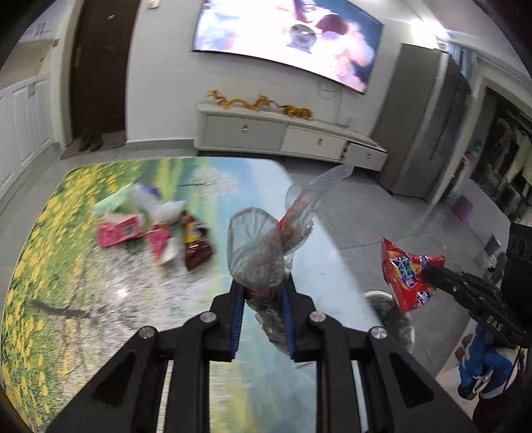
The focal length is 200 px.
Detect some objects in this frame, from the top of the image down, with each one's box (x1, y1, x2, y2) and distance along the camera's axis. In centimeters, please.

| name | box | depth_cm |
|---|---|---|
| golden dragon figurine | [206, 89, 312, 120] | 133.2 |
| white tv cabinet | [194, 104, 387, 171] | 126.8 |
| green plastic bag | [91, 184, 138, 216] | 25.8 |

